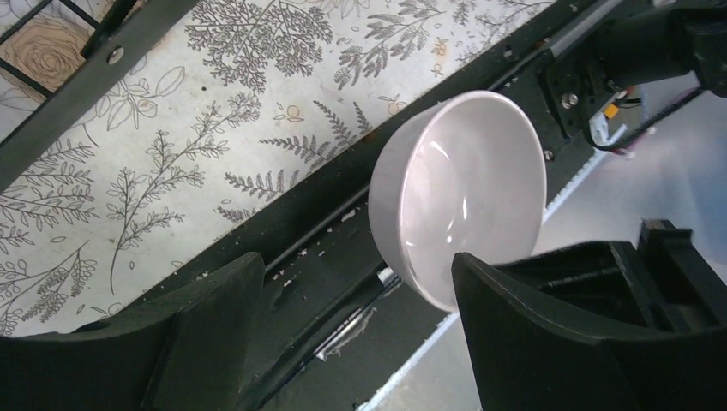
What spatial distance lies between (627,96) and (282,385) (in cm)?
44.3

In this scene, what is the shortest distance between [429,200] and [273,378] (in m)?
0.146

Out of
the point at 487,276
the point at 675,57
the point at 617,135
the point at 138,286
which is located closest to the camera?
the point at 487,276

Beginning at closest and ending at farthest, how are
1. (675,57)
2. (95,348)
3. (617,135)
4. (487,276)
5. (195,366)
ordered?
1. (95,348)
2. (195,366)
3. (487,276)
4. (675,57)
5. (617,135)

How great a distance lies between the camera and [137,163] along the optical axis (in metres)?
0.190

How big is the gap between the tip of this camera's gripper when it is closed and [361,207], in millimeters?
106

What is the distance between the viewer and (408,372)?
0.277 metres

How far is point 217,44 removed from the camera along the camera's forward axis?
203 millimetres

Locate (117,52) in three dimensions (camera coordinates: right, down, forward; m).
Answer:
(-0.092, -0.059, 0.136)

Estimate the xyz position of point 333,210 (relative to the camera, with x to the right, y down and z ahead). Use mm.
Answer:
(-21, 0, 247)

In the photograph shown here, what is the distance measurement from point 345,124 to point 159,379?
0.642ft

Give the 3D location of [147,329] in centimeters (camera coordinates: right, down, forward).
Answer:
(-4.2, 2.3, 7.0)

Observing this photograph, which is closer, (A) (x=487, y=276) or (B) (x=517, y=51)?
(A) (x=487, y=276)

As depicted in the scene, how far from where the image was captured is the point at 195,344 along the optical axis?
0.087m

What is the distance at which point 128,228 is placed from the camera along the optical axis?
190 millimetres

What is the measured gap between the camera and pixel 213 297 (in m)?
0.097

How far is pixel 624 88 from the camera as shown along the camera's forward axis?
1.179 feet

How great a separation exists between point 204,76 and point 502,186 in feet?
0.598

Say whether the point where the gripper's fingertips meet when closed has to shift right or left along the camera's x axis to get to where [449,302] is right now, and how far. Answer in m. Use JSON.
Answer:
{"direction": "right", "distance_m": 0.045}

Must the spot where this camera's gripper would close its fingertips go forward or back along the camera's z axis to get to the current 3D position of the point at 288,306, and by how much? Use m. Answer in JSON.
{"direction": "forward", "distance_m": 0.083}

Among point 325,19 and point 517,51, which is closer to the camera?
point 325,19

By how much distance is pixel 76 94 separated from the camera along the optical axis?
135 millimetres

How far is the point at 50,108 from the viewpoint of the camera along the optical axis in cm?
12.5

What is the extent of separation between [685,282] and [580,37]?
11.39 inches

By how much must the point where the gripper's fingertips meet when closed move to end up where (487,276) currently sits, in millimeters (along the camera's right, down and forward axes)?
(39, 2, -37)

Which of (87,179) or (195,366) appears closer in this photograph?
(195,366)

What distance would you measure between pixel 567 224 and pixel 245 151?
0.311 metres
